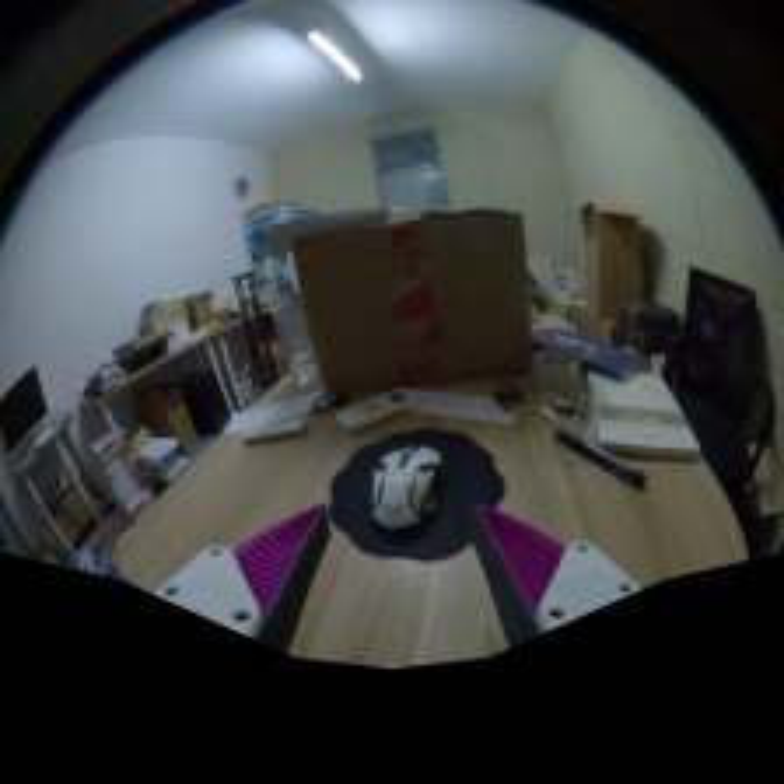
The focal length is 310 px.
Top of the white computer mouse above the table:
46 mm
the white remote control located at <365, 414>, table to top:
15 mm
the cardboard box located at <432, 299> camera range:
516 mm
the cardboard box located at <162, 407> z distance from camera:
1711 mm
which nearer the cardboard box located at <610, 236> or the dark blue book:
The dark blue book
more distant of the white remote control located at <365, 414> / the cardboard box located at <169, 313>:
The cardboard box
